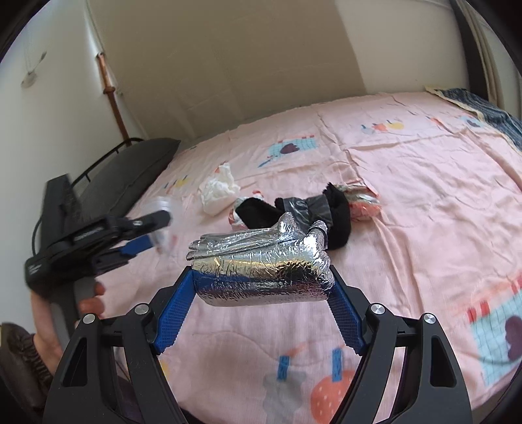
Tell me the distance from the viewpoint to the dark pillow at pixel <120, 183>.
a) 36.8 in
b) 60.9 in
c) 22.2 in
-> c
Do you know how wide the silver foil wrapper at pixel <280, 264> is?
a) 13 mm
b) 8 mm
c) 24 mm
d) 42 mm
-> d
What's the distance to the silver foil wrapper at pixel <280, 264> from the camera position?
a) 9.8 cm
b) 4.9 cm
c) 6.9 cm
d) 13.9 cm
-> a
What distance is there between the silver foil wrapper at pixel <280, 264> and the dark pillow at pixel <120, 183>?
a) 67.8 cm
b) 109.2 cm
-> a
